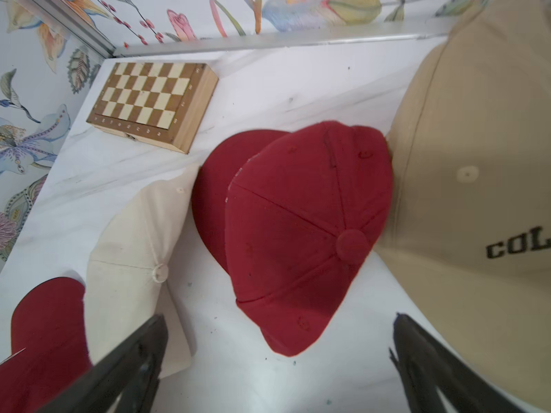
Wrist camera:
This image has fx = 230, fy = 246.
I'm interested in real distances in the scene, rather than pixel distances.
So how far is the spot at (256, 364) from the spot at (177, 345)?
About 8.3 centimetres.
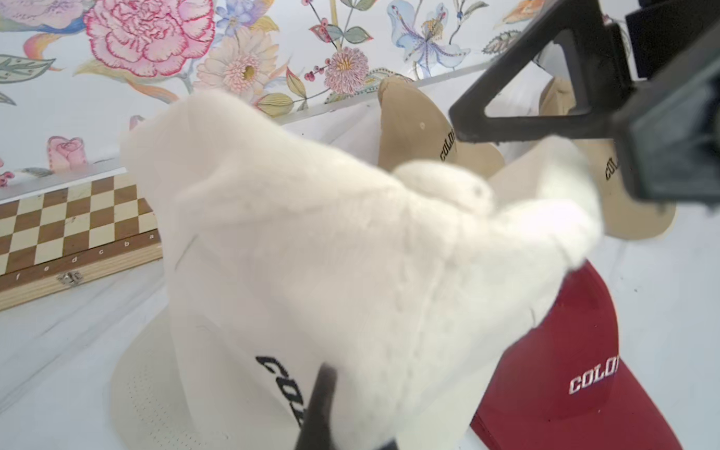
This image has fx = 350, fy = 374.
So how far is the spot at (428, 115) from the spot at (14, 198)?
About 57.5 centimetres.
